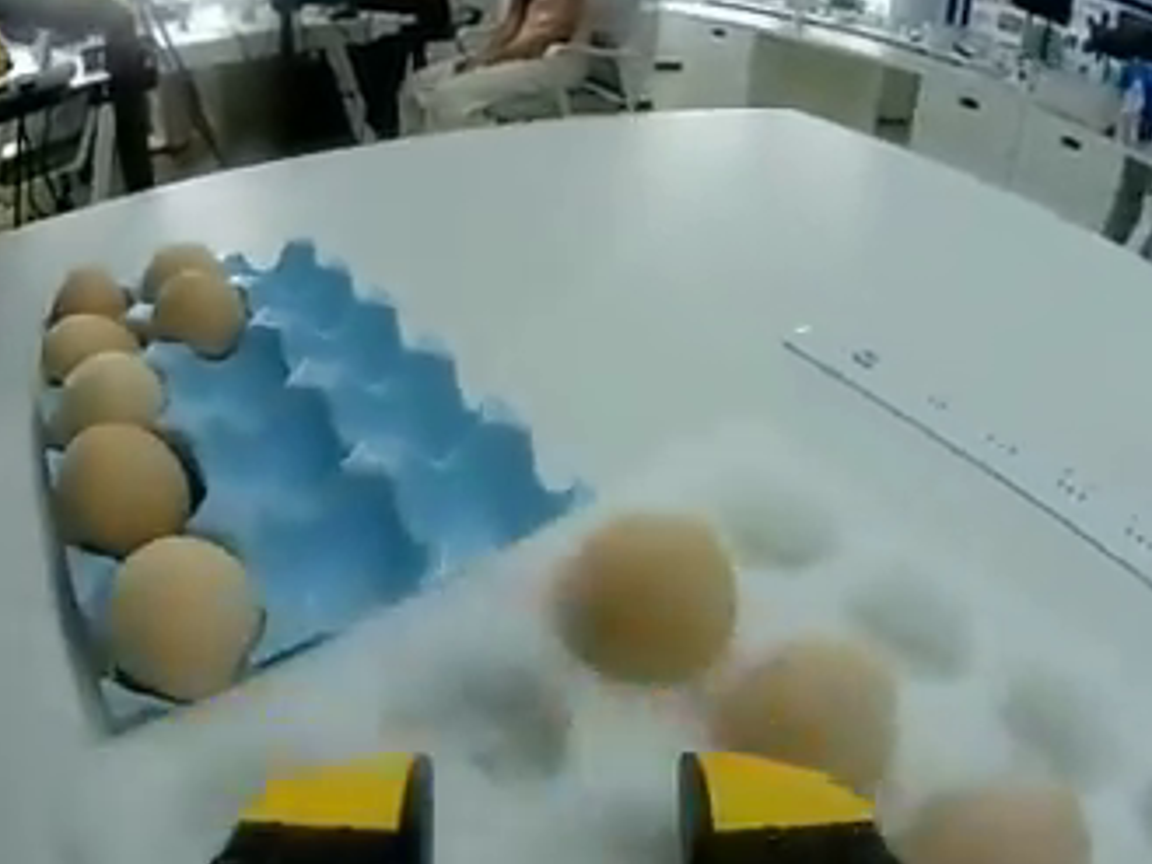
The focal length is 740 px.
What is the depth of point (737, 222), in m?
0.51
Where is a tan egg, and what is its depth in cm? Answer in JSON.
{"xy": [642, 596], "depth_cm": 16.0}
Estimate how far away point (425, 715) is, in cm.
14.7
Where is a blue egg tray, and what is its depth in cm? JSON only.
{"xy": [355, 473], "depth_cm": 20.6}
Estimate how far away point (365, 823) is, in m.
0.08
